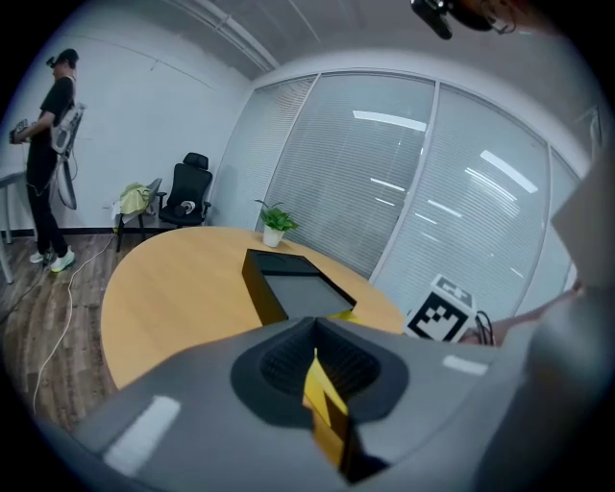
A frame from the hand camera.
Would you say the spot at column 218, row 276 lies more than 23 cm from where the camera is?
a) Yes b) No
a
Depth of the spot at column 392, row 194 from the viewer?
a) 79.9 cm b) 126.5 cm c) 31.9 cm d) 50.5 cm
a
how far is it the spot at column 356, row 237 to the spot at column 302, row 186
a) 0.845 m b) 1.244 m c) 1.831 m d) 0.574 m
d
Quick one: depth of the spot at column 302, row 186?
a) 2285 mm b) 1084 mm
b
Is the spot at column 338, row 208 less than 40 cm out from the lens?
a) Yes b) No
b
